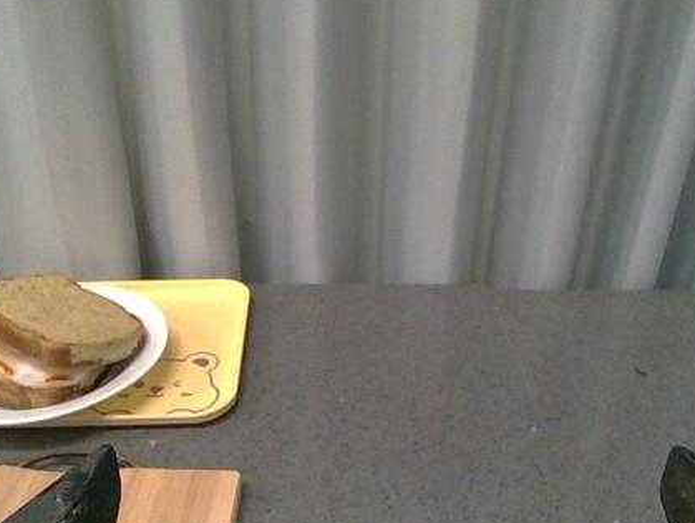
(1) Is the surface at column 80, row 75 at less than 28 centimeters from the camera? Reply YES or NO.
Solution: NO
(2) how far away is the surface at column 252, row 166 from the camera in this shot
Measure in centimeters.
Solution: 72.5 centimeters
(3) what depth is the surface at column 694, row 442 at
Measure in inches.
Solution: 19.9 inches
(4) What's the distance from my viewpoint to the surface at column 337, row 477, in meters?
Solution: 0.462 meters
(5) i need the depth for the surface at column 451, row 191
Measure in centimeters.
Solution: 70.1 centimeters
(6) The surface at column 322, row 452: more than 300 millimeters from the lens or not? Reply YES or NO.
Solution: YES
